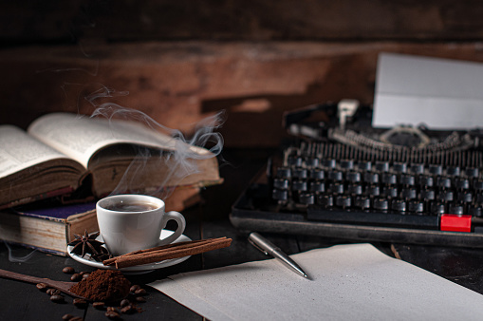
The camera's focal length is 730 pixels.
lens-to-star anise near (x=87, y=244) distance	0.69 m
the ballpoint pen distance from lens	0.73 m
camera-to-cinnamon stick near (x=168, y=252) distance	0.68 m
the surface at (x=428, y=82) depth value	1.01 m
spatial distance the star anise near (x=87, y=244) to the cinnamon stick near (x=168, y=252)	0.08 m
